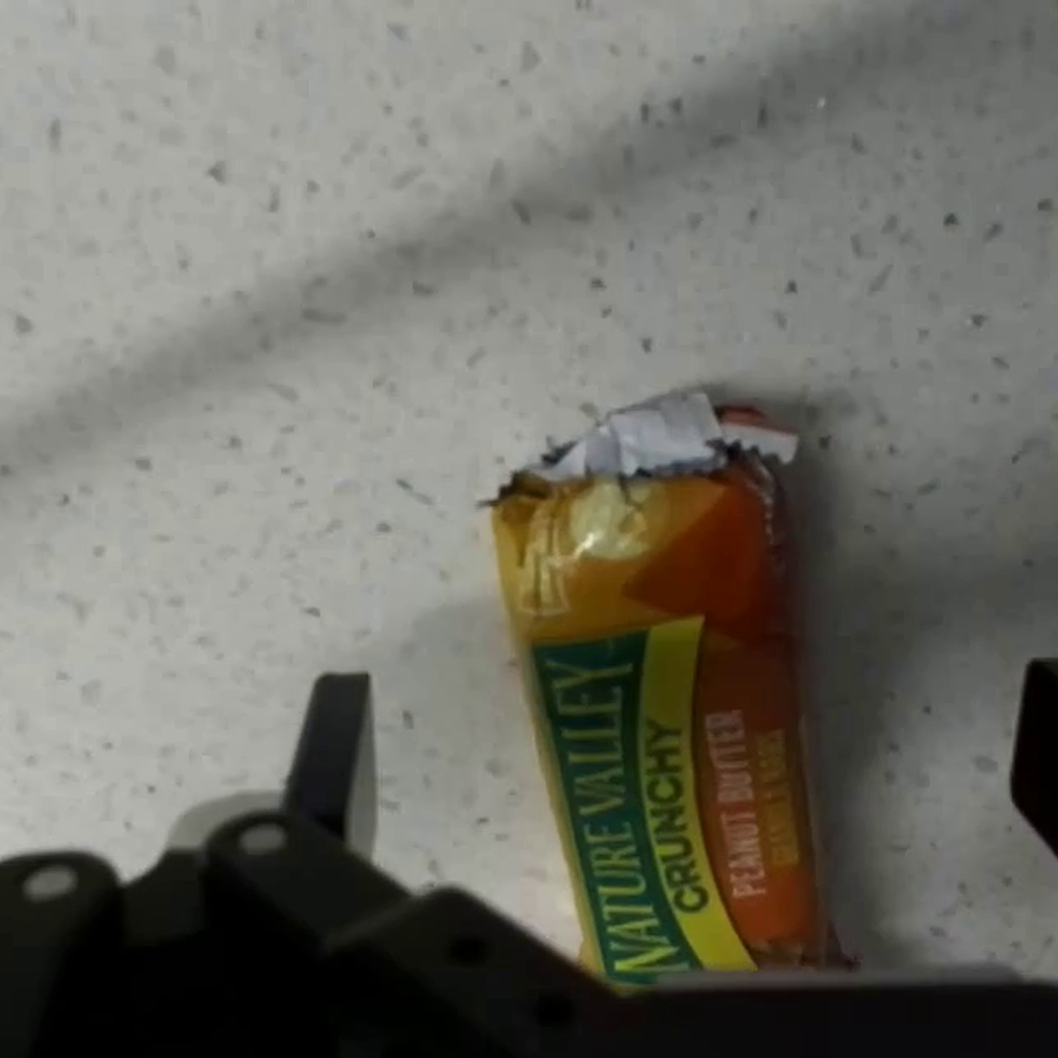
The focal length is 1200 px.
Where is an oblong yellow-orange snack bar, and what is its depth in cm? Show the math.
Location: (646, 569)
Endpoints: (532, 702), (795, 682)
Apparent span = √((795 - 532)² + (702 - 682)²) = 264 px
Real span ≈ 3.8 cm
Distance = focal length × real span / apparent span = 1200 × 3.8 / 264 = 17.3 cm
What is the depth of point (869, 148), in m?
0.164
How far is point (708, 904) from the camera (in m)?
0.188
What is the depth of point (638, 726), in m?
0.175
